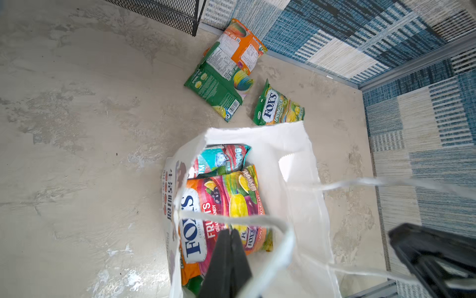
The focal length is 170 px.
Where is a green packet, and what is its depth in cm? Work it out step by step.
Pixel: (222, 84)
Endpoints: (200, 62), (243, 99)
Span in the image = √((243 − 200)² + (99 − 62)²) = 57 px
Actual span ≈ 13.7 cm
Depth = focal length × actual span / span in the image = 170 × 13.7 / 57 = 40.9 cm
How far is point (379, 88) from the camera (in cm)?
72.7
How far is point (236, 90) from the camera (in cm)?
43.9
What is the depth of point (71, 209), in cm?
29.4
